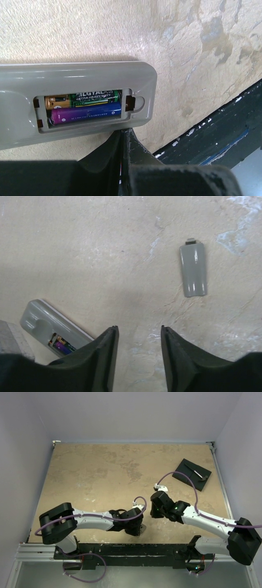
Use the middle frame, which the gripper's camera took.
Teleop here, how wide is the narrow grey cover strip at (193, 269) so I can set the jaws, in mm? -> Close to 26 mm.
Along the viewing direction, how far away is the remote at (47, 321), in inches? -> 8.8 in or so.
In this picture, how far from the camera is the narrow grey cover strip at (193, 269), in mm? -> The depth is 188 mm.
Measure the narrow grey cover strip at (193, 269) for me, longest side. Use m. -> About 0.062 m.
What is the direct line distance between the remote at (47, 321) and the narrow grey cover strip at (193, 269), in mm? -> I get 187 mm.
